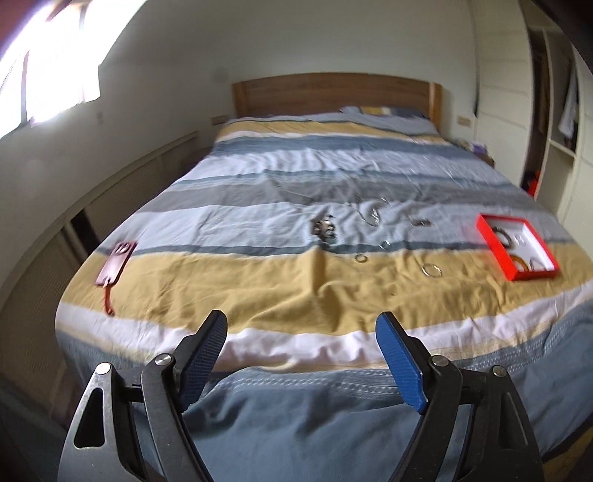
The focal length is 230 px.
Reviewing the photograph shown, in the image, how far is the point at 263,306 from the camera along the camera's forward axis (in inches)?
13.26

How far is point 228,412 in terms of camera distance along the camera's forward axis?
0.658 feet

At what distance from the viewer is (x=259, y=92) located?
62.75 inches

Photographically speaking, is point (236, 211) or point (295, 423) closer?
point (295, 423)

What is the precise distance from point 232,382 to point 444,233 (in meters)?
0.509

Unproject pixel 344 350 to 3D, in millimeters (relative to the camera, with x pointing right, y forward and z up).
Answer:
(55, 273, -126)

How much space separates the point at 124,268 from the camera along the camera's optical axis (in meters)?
0.424

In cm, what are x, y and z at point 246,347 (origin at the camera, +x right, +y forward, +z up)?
(-7.1, 26.9, -12.2)

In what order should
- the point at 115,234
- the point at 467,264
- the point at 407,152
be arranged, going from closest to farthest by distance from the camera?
1. the point at 467,264
2. the point at 115,234
3. the point at 407,152

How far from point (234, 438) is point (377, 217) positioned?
19.67 inches

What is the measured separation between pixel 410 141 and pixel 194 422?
5.315ft

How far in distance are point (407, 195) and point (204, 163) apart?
925 millimetres

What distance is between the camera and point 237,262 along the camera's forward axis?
1.364 feet

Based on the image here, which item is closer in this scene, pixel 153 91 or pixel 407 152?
pixel 407 152

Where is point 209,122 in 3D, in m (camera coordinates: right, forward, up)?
(-0.877, 1.806, 1.240)

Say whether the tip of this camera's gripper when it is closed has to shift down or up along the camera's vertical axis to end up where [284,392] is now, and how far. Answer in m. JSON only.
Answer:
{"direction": "down", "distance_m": 0.114}

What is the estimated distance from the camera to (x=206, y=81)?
59.70 inches

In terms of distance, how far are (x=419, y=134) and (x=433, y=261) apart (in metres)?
1.510

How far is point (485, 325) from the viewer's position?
265 mm

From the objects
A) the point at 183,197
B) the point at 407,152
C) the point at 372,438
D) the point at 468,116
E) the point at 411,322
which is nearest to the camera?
the point at 372,438

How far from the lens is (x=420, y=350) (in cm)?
7.7

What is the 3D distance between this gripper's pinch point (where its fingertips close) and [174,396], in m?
0.087

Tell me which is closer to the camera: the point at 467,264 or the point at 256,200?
the point at 467,264

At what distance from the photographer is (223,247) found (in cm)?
44.9

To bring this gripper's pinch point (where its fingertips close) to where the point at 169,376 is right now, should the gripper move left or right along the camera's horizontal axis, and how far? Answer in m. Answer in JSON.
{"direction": "left", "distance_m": 0.047}

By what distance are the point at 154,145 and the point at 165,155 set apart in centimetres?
15.9

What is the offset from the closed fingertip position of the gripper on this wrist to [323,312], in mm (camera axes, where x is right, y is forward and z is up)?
(32, 191, -52)
